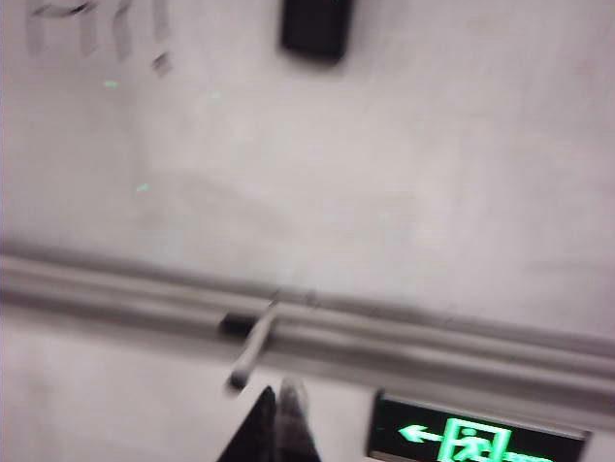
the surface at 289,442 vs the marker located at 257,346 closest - the surface at 289,442
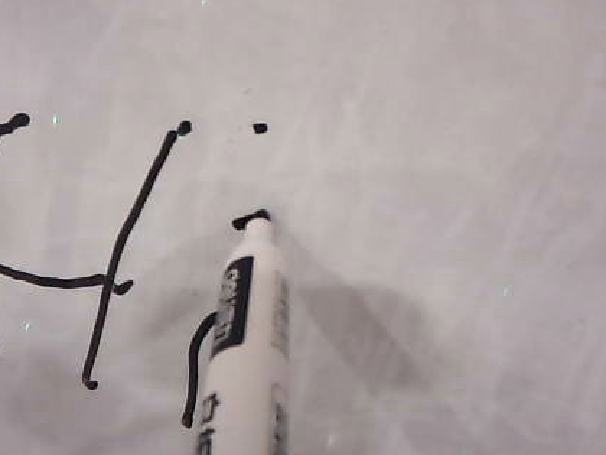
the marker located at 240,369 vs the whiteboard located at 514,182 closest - the marker
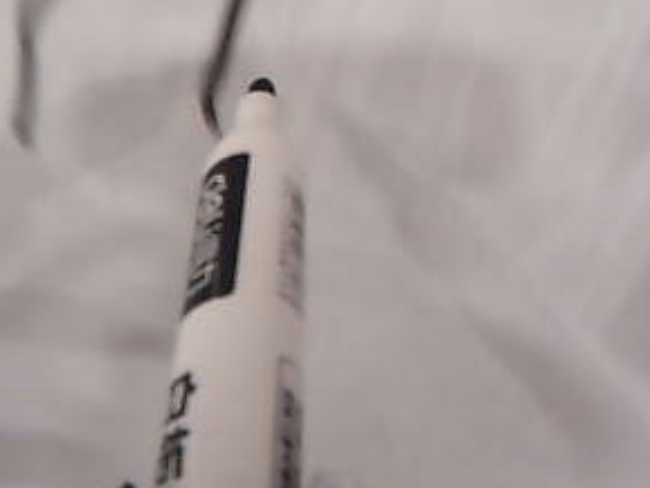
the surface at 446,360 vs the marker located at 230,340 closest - the marker located at 230,340
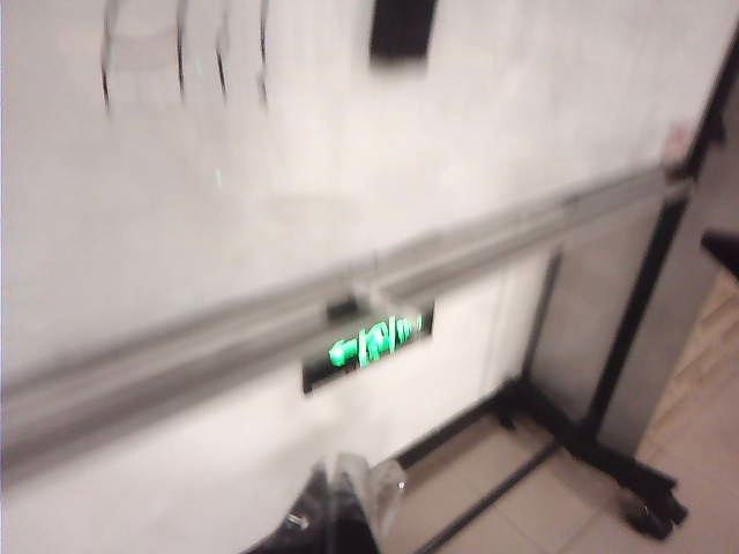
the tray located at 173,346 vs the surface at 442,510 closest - the tray located at 173,346
